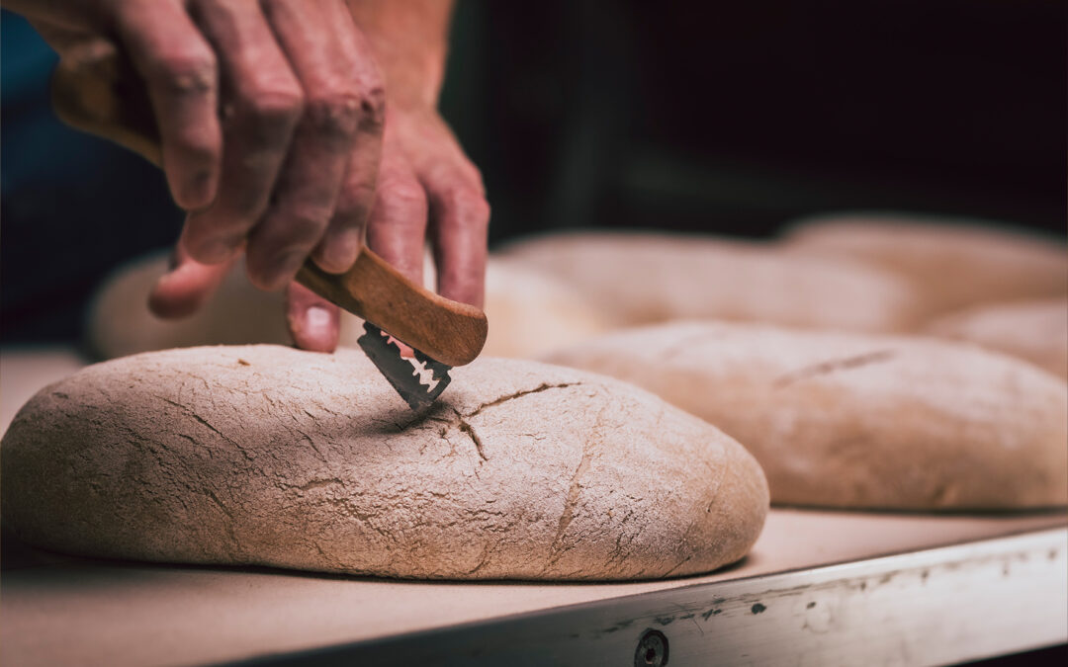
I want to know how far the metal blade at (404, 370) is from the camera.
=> 43.9 centimetres
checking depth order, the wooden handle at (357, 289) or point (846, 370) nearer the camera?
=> The wooden handle at (357, 289)
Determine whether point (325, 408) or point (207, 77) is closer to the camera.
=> Point (207, 77)
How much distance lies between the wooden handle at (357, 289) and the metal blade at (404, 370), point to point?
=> 4.5 centimetres
